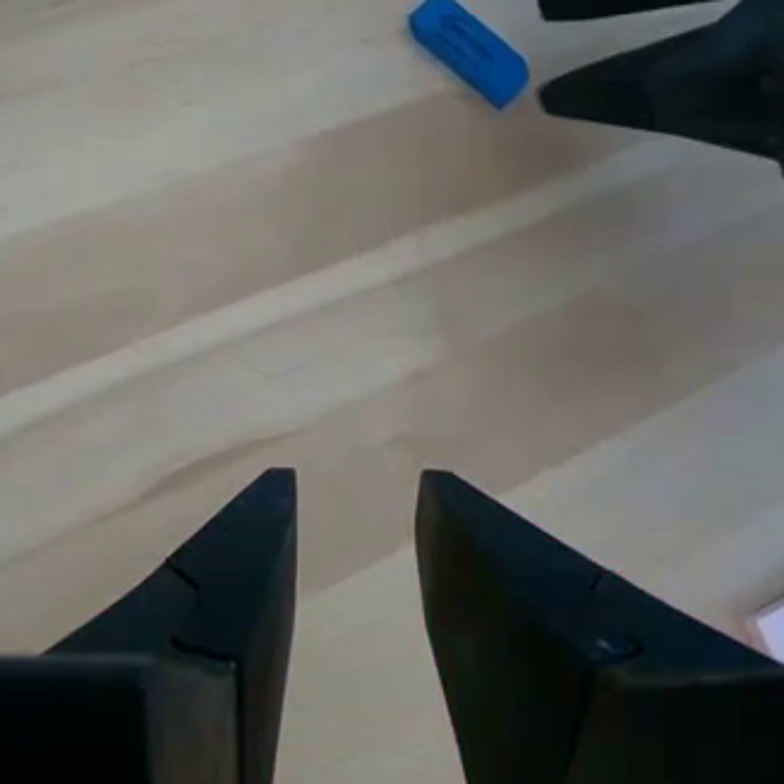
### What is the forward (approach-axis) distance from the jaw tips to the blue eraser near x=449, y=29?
roughly 0.224 m

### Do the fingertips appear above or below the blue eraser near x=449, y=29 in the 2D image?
below

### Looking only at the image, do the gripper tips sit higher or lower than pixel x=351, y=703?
higher

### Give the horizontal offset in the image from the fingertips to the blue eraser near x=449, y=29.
right: 0.050 m

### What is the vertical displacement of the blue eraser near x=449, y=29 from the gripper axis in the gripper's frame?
up: 0.079 m

